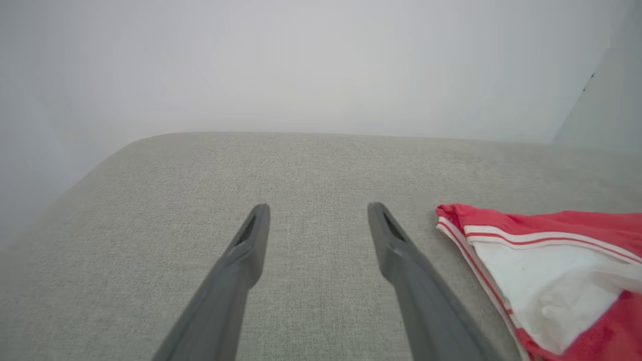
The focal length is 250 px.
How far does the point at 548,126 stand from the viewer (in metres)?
0.663

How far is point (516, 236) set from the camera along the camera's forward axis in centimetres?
23.0

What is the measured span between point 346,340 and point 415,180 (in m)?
0.213

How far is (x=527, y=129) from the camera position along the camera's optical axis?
666mm

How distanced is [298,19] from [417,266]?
551 millimetres

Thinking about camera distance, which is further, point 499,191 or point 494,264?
point 499,191

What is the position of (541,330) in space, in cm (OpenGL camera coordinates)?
(16.3, -11.7, -17.3)

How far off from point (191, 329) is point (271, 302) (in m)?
0.152

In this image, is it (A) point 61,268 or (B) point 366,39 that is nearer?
(A) point 61,268

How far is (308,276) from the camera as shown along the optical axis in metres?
0.209

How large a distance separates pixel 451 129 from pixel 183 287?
682mm

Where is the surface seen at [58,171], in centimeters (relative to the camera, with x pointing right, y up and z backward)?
(-74.0, -0.1, -67.7)

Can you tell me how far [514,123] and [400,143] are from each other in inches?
17.89

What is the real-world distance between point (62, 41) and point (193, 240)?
61.2 cm

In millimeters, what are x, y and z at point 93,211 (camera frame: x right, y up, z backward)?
(-262, -47, -280)

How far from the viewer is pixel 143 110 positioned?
597 mm

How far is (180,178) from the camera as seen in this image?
1.078 ft

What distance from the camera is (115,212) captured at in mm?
277

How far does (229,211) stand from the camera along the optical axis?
272mm

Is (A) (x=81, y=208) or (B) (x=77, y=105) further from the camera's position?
(B) (x=77, y=105)

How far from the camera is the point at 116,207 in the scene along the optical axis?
283 mm

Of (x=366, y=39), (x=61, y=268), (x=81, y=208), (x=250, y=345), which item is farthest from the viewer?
(x=366, y=39)

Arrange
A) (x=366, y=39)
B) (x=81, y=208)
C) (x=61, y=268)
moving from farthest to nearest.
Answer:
1. (x=366, y=39)
2. (x=81, y=208)
3. (x=61, y=268)
